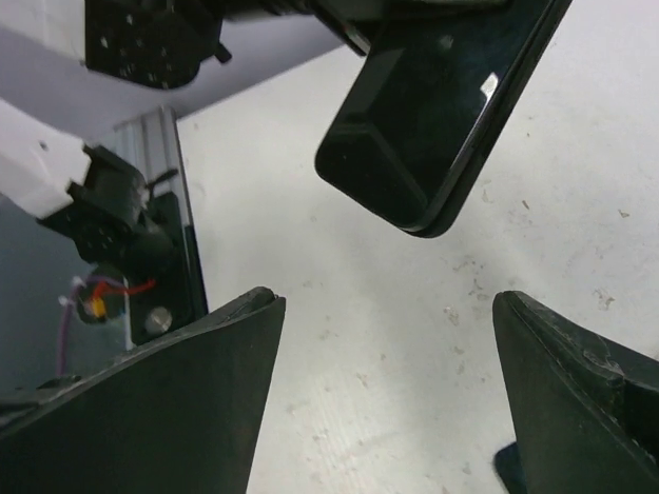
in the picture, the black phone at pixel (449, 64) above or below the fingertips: above
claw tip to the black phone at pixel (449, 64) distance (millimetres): 101
